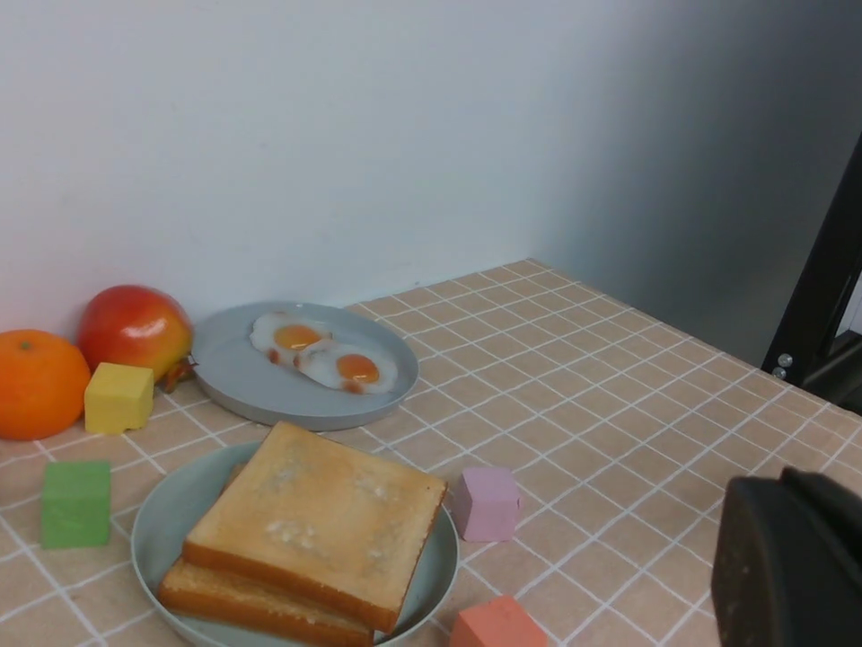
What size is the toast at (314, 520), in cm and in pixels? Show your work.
Physical span ≈ 11.3 cm
Opposite edges: (228, 489), (419, 558)
Span in the image = √((419 - 228)² + (558 - 489)²) = 203 px
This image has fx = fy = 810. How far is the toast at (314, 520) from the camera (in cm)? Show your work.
Distance = focal length · physical span / span in the image = 810 · 11.3 / 203 = 45.1 cm
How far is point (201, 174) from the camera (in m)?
0.626
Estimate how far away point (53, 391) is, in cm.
52.0
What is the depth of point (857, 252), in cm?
91.7
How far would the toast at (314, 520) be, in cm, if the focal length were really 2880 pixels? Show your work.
Distance = focal length · physical span / span in the image = 2880 · 11.3 / 203 = 160.3 cm
